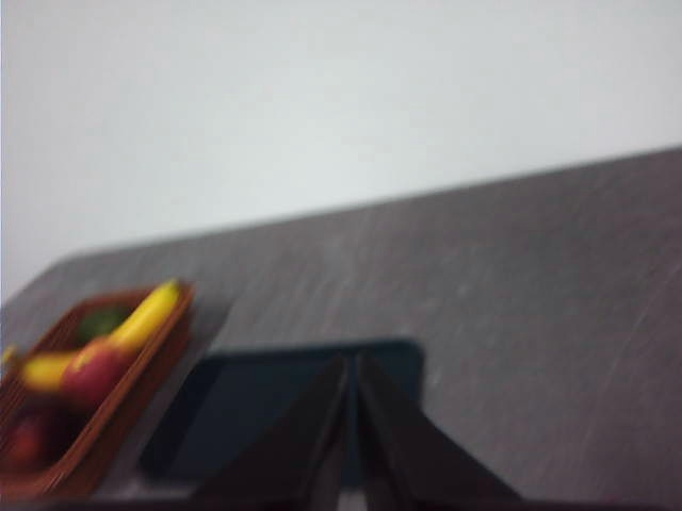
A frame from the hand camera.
Question: How far away from the viewer does the point at (59, 452) sit? Measure in m.
Answer: Approximately 0.49 metres

Question: Estimate the real-world distance between the point at (112, 208) and the point at (133, 423). Measure in m.
Answer: Approximately 0.53 metres

Question: Which is at less depth: the point at (604, 399) or the point at (133, 423)?
Answer: The point at (604, 399)

Question: So how far is the point at (59, 452) from the point at (604, 399)? Measure in m.
Answer: Approximately 0.51 metres

Question: Can you tell how far the point at (140, 54) is from the camera? Measure in m.
Answer: Approximately 0.75 metres

Question: Find the depth of the point at (112, 208). Measure in m.
Answer: Approximately 0.91 metres

Question: If I'm looking through this camera, how far away is the point at (126, 446)? Measure in m.
Answer: Approximately 0.49 metres

